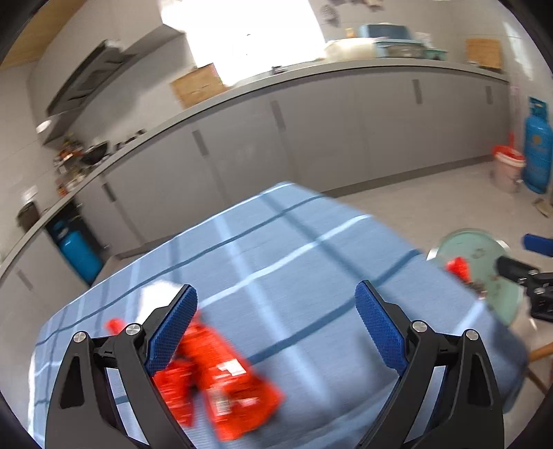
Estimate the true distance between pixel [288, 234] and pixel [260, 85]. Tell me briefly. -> It's about 88.2 centimeters.
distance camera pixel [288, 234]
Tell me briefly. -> Approximately 32.2 centimeters.
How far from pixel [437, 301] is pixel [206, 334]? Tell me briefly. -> It's about 23.5 centimeters.
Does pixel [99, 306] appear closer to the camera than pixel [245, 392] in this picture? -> No.
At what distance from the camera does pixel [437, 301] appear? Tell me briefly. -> Around 15.6 centimeters.
